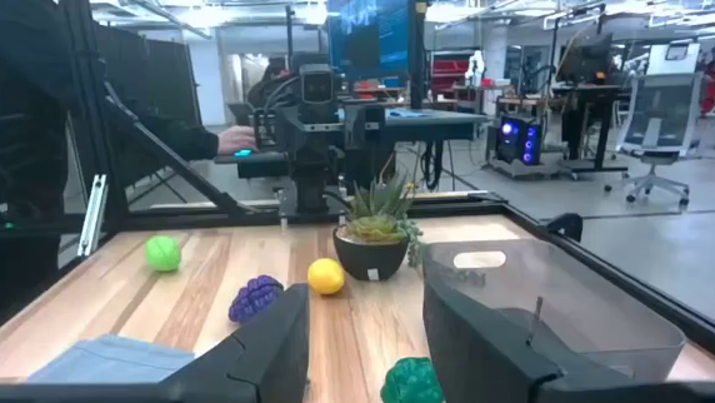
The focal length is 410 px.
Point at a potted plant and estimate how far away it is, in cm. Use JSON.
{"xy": [379, 235], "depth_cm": 50.3}
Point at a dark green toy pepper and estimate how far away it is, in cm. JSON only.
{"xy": [411, 396], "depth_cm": 28.8}
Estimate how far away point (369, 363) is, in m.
0.38
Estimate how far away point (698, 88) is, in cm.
333.9
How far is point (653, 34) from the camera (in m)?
4.00
